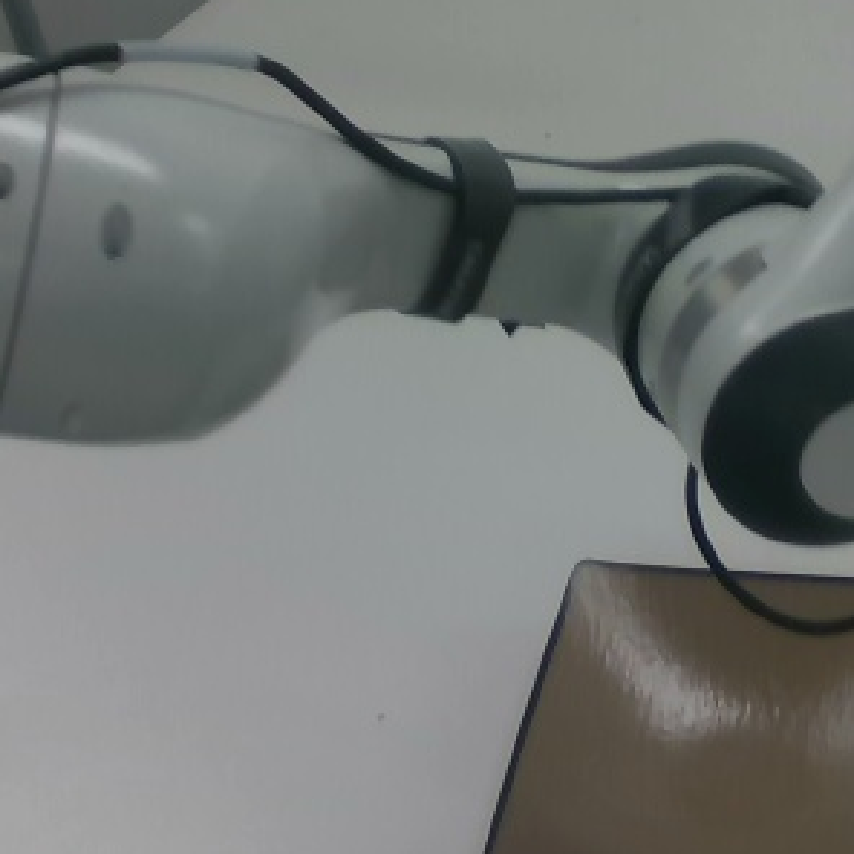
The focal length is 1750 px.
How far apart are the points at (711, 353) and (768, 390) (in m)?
0.027
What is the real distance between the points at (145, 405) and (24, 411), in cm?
3.3
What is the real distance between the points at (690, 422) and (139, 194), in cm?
19.7
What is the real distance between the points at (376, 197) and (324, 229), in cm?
6.1
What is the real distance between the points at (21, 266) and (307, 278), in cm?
8.7
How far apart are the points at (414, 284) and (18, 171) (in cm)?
18.4
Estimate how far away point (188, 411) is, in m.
0.494
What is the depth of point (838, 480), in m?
0.544
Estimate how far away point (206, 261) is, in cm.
47.6
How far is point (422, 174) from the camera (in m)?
0.601
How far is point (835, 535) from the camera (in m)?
0.559
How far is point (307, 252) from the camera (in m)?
0.510
